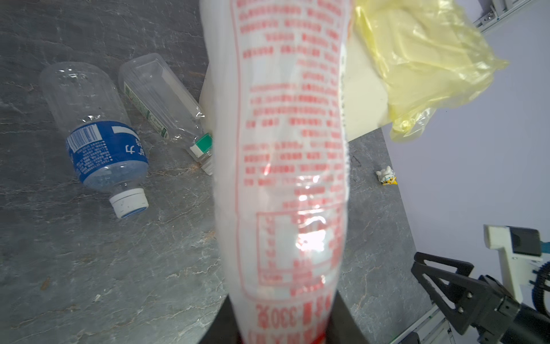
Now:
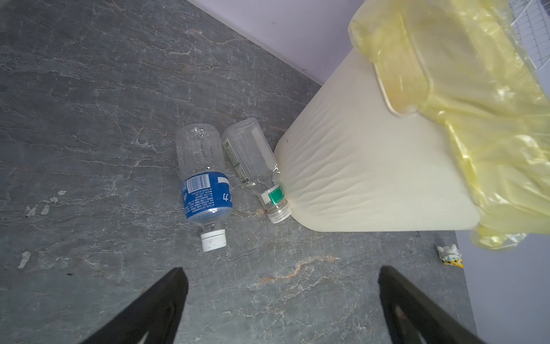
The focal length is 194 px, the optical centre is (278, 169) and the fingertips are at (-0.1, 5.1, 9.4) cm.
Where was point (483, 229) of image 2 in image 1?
[393, 113]
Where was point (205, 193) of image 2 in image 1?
[95, 147]
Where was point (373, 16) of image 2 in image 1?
out of view
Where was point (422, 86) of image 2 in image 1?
out of view
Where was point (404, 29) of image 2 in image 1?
out of view
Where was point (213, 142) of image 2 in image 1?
[97, 84]
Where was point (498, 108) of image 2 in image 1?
out of view
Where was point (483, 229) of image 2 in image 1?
[393, 112]
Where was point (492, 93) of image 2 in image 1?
out of view
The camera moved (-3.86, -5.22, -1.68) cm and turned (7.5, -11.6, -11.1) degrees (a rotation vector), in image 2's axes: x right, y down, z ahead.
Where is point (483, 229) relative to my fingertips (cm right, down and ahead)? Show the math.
Match in image 1: (393, 113)
Lens distortion: small, but non-square pixels can throw off triangulation
Estimated depth ~ 16.8 cm
Right of the camera ~ 17.8 cm
Down from the camera ~ 4.9 cm
Offset = (right, down, depth) - fingertips = (17.8, 4.9, 16.8) - (-0.1, 5.1, 9.4) = (17.9, -0.2, 7.4) cm
Between the fingers? no
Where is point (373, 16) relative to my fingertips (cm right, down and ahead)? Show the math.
Match in image 1: out of view, so can't triangulate
Estimated depth ~ 15.7 cm
Right of the camera ~ 7.7 cm
Down from the camera ~ -11.6 cm
Offset = (right, down, depth) - fingertips = (7.7, -11.6, 15.7) - (-0.1, 5.1, 9.4) = (7.8, -16.7, 6.3) cm
Between the fingers? no
